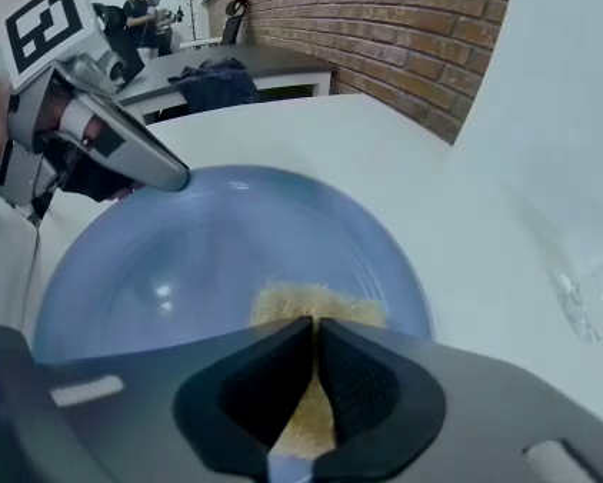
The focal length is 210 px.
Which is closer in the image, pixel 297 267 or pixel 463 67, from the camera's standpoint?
pixel 297 267

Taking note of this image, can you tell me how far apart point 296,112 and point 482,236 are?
0.341 m

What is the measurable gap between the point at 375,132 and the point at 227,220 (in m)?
0.272

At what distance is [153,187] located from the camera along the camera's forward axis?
6.49 inches

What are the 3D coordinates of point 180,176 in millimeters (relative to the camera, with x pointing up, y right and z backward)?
(52, -102, -163)

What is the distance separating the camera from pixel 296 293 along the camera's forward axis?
12.9 centimetres

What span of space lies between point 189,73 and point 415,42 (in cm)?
70.0

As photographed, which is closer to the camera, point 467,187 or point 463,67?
point 467,187

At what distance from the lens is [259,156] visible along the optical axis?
255 millimetres

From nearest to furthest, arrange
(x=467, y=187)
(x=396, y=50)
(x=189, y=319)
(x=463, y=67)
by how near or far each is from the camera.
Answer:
1. (x=189, y=319)
2. (x=467, y=187)
3. (x=463, y=67)
4. (x=396, y=50)

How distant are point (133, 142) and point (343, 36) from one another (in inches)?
34.26

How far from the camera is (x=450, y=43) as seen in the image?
12.13 inches

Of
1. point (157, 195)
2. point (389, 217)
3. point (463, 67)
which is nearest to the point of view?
point (157, 195)

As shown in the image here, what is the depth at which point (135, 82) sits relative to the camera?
2.037 ft

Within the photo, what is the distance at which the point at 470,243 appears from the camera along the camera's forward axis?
180 millimetres

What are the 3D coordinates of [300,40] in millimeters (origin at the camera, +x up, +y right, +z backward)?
(997, -20, -805)

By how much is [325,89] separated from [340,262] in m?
0.895

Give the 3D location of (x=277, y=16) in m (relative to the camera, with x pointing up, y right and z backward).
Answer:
(1.326, -0.168, -0.875)

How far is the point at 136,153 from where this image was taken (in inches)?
5.14

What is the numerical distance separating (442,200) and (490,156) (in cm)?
13.8

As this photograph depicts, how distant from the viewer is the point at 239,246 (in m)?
0.172

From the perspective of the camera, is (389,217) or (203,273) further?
(389,217)

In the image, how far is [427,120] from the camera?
1.563ft
